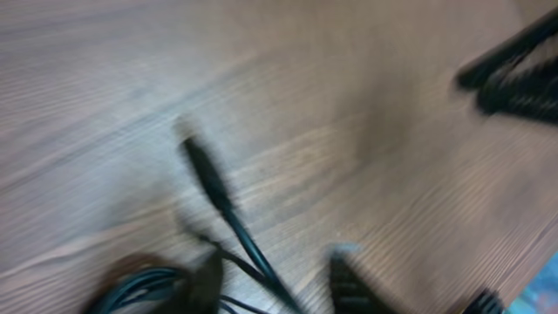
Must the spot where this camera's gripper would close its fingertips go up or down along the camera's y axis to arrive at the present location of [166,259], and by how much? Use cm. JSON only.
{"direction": "down", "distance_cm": 7.5}

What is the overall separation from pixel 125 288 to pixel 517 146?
0.700m

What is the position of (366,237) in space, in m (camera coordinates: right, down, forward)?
(0.122, 0.113, 0.399)

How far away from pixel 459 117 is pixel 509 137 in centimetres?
14.3

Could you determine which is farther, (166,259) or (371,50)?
(371,50)

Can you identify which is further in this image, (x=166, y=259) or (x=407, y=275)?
(x=407, y=275)

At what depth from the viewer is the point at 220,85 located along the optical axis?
1.127ft

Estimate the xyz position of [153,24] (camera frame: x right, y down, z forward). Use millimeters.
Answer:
(-145, -152, 322)

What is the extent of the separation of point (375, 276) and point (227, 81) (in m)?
0.333

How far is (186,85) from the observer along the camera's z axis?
32.8 centimetres

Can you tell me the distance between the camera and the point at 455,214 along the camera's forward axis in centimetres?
47.2

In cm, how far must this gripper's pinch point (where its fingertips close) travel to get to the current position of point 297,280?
28.6

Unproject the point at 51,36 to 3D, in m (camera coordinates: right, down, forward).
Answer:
(-0.231, -0.123, 0.284)

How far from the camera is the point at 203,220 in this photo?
12.57 inches

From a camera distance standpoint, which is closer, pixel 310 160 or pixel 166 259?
pixel 166 259

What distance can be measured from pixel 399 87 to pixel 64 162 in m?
0.458

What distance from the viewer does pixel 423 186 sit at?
17.74 inches

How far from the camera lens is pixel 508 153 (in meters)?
0.544

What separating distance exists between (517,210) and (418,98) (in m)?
0.307

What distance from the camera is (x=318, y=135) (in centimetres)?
38.8

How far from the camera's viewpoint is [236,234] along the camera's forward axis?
332 millimetres

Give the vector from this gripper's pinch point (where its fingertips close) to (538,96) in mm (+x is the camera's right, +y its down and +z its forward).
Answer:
(156, -70, 73)

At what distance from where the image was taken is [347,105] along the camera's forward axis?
41.2 centimetres

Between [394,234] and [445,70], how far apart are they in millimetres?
308

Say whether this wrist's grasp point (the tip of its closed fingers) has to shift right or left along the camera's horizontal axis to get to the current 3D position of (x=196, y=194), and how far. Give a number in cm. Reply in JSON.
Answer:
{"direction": "left", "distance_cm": 9.3}

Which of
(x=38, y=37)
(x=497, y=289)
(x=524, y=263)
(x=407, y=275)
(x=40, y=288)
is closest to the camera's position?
(x=40, y=288)

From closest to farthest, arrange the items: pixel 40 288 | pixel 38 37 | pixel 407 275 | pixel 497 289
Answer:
pixel 40 288 → pixel 38 37 → pixel 407 275 → pixel 497 289
